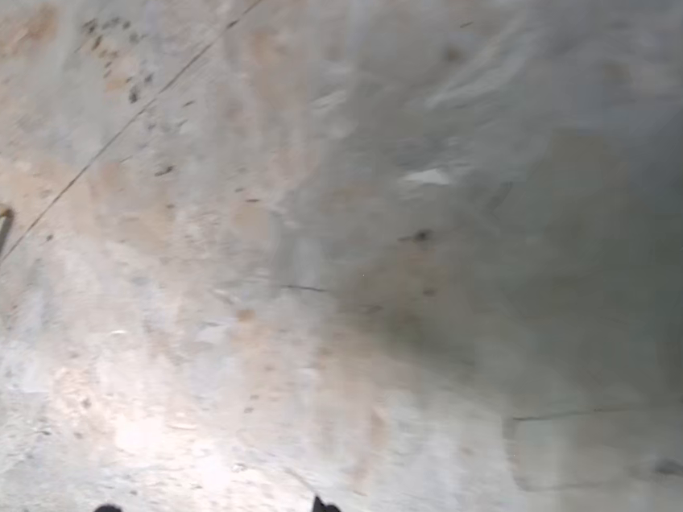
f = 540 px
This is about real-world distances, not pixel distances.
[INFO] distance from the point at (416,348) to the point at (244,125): 8.2 cm
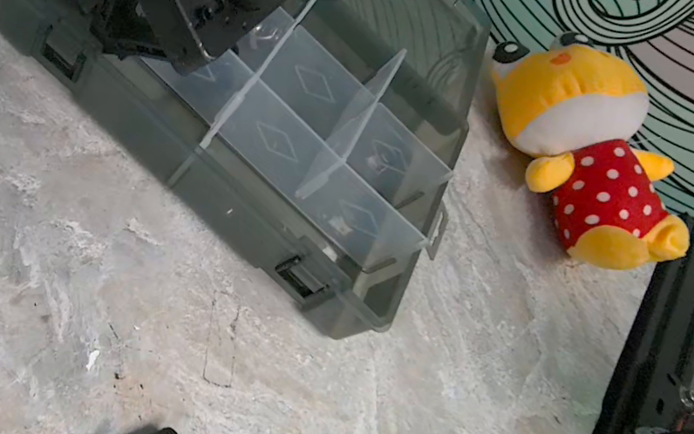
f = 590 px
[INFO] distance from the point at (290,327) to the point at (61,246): 15.4 cm
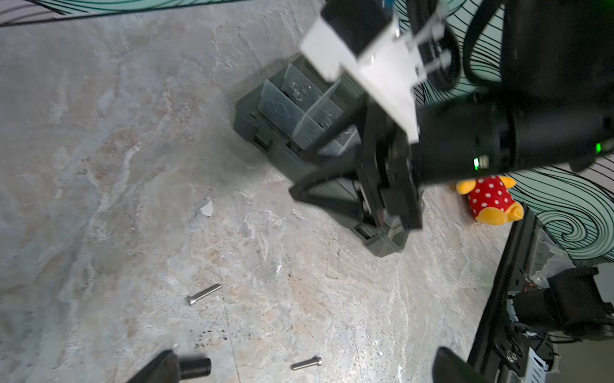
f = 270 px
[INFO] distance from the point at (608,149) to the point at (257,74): 44.5 cm
